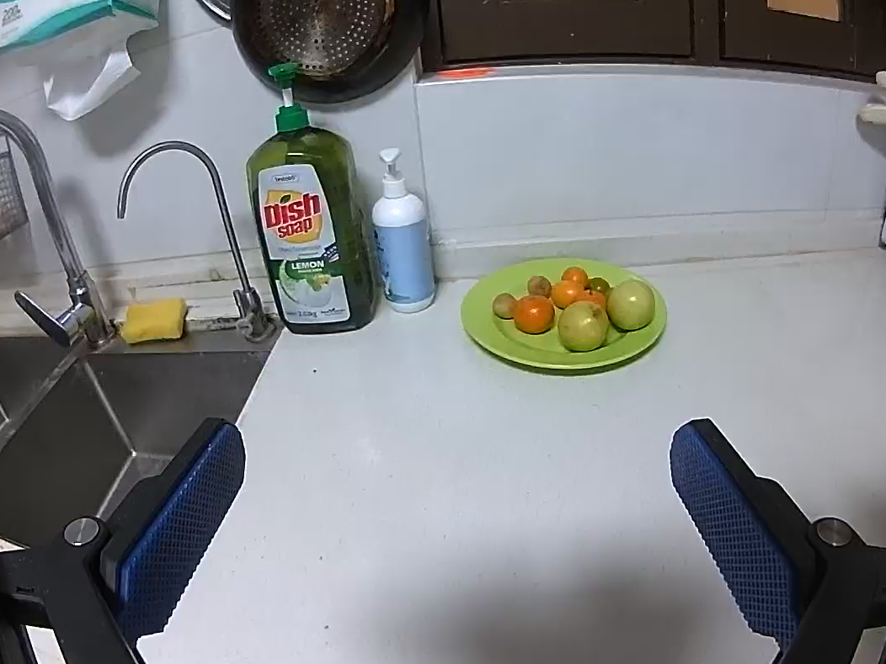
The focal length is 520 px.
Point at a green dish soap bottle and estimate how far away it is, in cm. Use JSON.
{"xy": [312, 243], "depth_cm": 52.0}
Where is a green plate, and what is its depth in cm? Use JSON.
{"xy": [515, 348], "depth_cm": 49.8}
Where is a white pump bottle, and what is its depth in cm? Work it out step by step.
Pixel: (405, 256)
Edge pixels: (374, 234), (429, 226)
Span in the image = √((429 − 374)² + (234 − 226)²) = 56 px
Physical span ≈ 6.1 cm
Distance from the camera = focal length × physical span ÷ span in the image = 520 × 6.1 ÷ 56 = 56.6 cm
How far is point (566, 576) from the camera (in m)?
0.288
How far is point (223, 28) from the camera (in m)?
0.530
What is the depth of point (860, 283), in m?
0.557
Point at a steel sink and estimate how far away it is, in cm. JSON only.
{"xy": [43, 428], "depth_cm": 49.9}
